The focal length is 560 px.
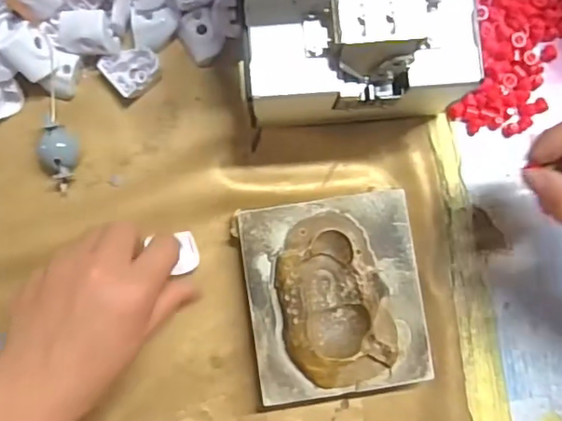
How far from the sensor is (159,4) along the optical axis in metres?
0.361

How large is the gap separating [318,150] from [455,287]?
4.95 inches

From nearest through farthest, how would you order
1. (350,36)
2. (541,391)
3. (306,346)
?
(350,36), (306,346), (541,391)

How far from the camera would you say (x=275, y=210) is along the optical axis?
345 millimetres

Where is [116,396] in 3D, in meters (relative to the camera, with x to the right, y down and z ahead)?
(-0.103, 0.117, 0.362)

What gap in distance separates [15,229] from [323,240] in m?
0.197

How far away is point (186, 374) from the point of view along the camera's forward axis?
36.0 centimetres

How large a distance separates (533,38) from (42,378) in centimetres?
36.1

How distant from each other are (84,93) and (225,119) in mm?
95

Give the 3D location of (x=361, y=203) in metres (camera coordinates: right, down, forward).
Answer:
(0.050, -0.005, 0.345)

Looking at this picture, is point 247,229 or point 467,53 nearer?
point 467,53

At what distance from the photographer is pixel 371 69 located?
29.4 cm

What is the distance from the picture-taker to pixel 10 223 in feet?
1.195

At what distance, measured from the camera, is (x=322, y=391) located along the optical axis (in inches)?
13.34

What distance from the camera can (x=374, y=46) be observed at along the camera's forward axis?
27.8cm

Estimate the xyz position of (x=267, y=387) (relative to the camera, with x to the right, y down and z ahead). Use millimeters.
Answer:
(-7, 104, 337)

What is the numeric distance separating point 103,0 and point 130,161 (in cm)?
10.2

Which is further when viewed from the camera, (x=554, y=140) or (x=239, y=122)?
(x=239, y=122)

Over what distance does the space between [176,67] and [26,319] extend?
7.27 inches

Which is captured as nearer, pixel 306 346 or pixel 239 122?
pixel 306 346

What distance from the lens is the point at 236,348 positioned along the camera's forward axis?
0.364 meters

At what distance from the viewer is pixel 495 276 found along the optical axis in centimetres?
36.5

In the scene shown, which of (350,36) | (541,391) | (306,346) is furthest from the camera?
(541,391)
